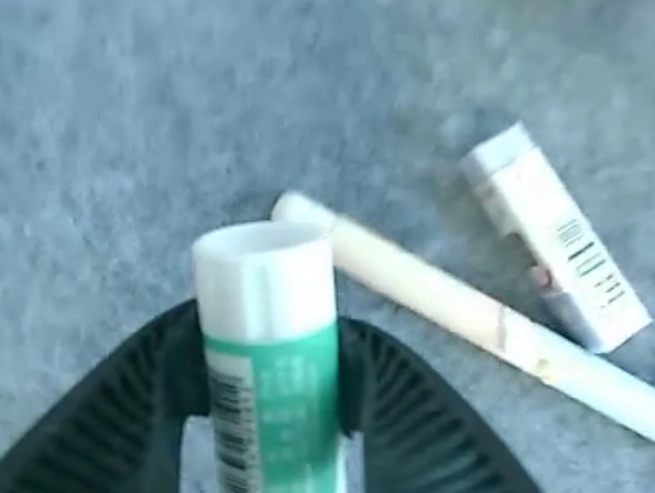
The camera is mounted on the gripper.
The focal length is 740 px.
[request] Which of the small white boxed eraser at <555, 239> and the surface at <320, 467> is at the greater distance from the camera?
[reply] The small white boxed eraser at <555, 239>
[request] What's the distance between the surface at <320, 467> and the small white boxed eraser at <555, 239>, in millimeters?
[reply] 97 millimeters
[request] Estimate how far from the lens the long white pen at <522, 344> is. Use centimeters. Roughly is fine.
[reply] 19 centimeters
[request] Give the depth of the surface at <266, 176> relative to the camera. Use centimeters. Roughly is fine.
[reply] 20 centimeters
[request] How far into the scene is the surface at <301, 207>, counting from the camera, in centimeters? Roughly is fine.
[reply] 19 centimeters
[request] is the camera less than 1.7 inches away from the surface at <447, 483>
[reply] Nope
